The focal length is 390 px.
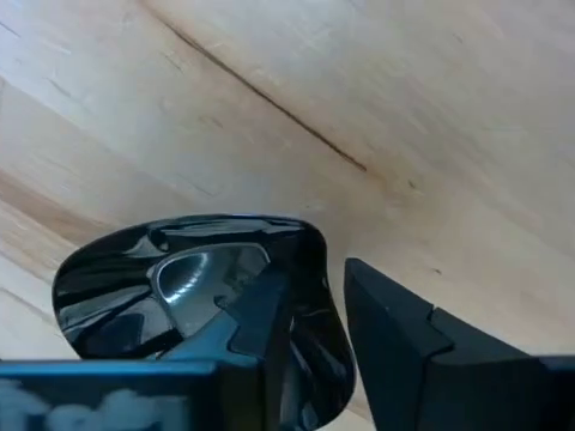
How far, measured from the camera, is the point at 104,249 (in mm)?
102

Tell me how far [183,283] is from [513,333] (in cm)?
9.7

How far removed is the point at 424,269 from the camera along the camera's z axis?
110 millimetres

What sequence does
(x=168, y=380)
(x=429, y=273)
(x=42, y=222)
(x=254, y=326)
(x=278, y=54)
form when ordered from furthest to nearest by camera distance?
(x=42, y=222) > (x=429, y=273) > (x=278, y=54) > (x=254, y=326) > (x=168, y=380)

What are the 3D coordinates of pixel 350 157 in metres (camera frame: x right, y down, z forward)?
(0.016, -0.015, 0.098)

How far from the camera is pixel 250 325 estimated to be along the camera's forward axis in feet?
0.224

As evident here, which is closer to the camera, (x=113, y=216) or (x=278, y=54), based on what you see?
(x=278, y=54)

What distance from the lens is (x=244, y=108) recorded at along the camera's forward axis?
0.320 ft

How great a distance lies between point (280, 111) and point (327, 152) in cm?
1.5

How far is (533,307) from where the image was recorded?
109 mm

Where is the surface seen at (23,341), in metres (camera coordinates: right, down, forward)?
(-0.121, 0.058, 0.177)

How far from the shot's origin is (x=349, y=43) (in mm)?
85

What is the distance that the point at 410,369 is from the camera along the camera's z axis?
65 millimetres

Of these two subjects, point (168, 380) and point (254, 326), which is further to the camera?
point (254, 326)

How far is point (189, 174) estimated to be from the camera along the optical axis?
111 millimetres

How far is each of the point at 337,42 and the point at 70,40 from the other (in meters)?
0.068

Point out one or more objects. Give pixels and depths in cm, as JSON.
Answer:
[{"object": "rounded glossy black mini plate", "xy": [200, 298], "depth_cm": 10.1}]

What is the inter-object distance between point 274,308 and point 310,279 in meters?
0.026
